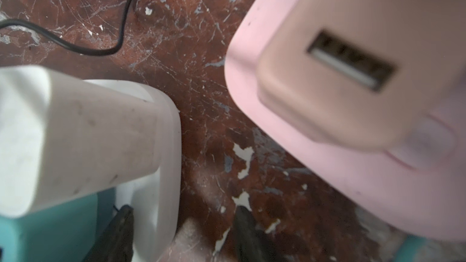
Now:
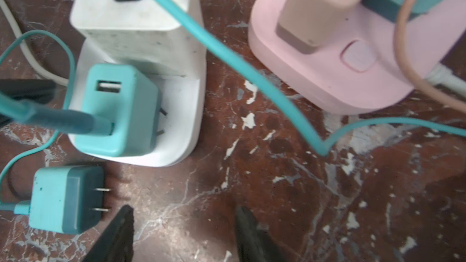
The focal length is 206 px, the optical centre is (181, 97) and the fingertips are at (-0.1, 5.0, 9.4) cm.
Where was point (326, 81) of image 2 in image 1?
[353, 181]
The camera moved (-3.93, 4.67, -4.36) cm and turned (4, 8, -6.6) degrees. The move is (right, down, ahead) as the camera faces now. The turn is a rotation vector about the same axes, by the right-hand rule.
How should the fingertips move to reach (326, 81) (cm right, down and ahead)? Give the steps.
Same point in image 1: (353, 181)
Lens distortion: small
With the camera's turn undone = (353, 181) rotated by (-4, -8, 6.6) degrees = (303, 206)
Shift in y = 206 − 81 = 125 px
Pixels from centre = 206 − 97 = 109 px
Depth = (focal length × move down − pixels from centre × move ahead) / shift = (206 × 4.67 − 109 × (-4.36)) / 125 = (962.02 − (-475.24)) / 125 = 1437.26 / 125 = 11.5 cm
Right of the camera = (x − centre x) × depth / focal length = (326 − 181) × 11.5 / 206 = 8.1 cm
Down from the camera = (y − centre y) × depth / focal length = (81 − 97) × 11.5 / 206 = -0.9 cm
Offset = (right, down, depth) − fingertips = (8.1, -0.9, 11.5) − (-0.1, 5.0, 9.4) = (8.2, -5.9, 2.1) cm
Between the fingers? no
